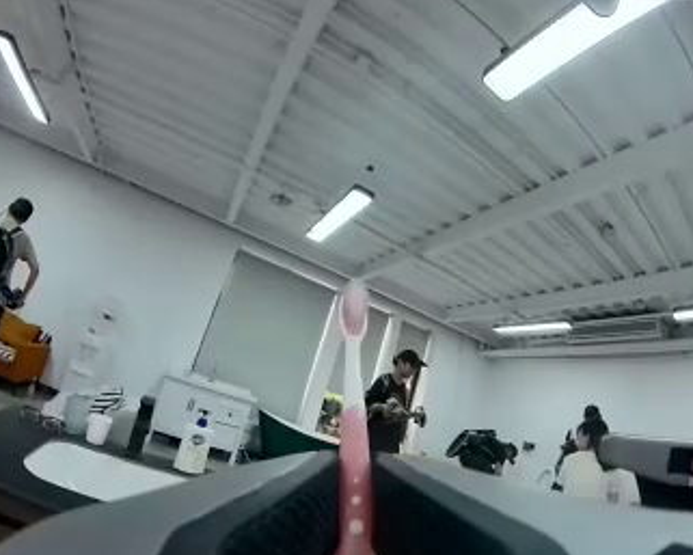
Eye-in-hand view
Please report the distance between the lens and pixel (x=553, y=398). It's roughly 4.19 m from the lens.
Pixel (x=305, y=275) is how far from the camera? Looks like 4.50 m.
Depth reading at pixel (x=592, y=320)? Close to 3.46 m.
